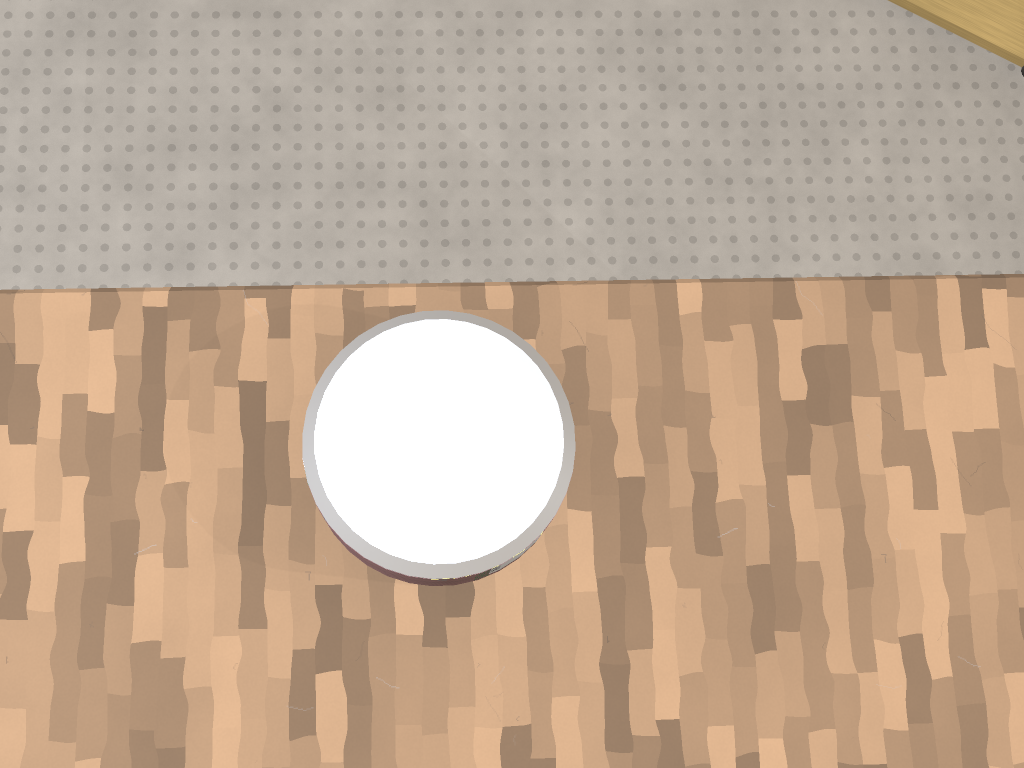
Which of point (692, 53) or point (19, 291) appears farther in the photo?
point (692, 53)

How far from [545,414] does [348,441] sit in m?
0.061

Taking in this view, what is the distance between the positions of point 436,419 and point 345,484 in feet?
0.112

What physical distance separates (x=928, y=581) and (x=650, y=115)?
988 millimetres

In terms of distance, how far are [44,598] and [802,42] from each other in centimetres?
115.7

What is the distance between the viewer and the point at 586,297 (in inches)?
18.30

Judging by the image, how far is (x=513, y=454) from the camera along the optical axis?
41.5cm

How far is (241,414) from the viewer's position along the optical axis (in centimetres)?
44.8

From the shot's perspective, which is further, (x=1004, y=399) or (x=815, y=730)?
(x=1004, y=399)

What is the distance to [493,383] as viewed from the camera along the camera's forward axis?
420 mm

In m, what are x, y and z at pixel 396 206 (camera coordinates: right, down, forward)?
(-0.115, -0.176, 1.337)

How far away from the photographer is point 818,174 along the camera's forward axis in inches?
54.07

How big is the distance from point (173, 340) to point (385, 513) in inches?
4.04

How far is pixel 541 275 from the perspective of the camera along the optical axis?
4.364 ft

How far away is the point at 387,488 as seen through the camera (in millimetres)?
410

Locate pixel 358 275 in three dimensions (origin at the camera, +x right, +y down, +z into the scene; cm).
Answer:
(-15.0, -10.6, 131.8)

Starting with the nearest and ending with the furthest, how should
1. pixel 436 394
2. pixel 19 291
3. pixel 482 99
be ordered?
pixel 436 394 → pixel 19 291 → pixel 482 99

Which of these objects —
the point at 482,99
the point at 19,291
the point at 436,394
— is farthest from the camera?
the point at 482,99

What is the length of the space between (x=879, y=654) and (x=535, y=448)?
0.446ft

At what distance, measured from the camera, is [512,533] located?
1.343ft

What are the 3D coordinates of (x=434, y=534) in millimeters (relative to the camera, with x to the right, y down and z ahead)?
(-23, 46, 408)

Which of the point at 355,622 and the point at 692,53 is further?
the point at 692,53

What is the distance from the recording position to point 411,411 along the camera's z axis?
0.416 m
